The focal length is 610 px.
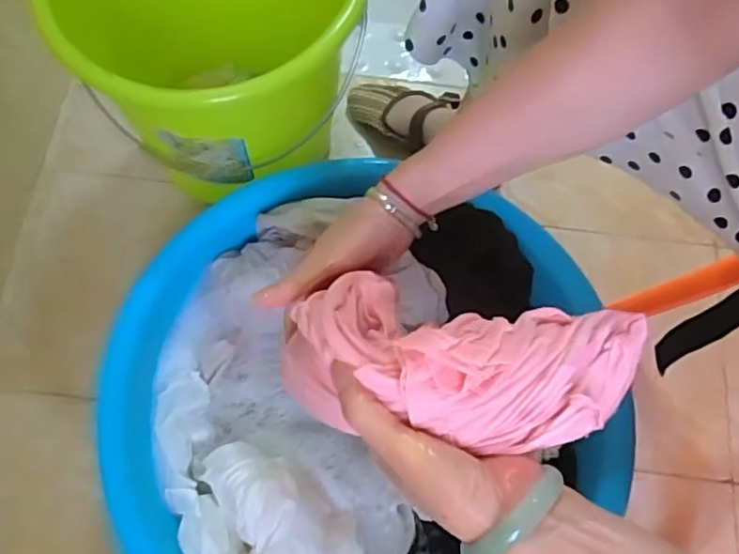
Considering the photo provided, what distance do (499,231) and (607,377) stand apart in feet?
1.027

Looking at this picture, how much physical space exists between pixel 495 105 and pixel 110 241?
0.595 meters

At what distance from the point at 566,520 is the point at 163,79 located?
2.316 feet

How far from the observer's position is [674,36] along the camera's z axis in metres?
0.329

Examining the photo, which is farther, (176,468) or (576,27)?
(176,468)

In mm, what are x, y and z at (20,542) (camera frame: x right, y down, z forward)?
(-388, 294, 655)

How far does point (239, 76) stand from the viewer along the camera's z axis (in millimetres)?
810

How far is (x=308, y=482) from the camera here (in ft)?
1.993

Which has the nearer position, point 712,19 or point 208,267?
point 712,19

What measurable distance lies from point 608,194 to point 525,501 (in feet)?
2.045

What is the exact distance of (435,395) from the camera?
314 millimetres

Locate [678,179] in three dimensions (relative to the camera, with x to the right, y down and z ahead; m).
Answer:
(0.248, -0.078, 0.500)

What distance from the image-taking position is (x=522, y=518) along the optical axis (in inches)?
11.81

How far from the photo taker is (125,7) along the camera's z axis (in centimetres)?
69.4

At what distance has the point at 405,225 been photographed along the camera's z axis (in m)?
0.450

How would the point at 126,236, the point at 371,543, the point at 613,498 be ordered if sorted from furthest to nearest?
the point at 126,236 → the point at 371,543 → the point at 613,498

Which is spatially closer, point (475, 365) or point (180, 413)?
point (475, 365)

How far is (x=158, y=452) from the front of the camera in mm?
595

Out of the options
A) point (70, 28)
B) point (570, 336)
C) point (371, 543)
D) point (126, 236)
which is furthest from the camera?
point (126, 236)

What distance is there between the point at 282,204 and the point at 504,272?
247 millimetres

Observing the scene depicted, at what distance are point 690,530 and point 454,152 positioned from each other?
58.6 cm

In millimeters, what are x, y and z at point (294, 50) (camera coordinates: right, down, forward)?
(-101, -305, 809)

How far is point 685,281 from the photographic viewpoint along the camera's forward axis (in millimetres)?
654
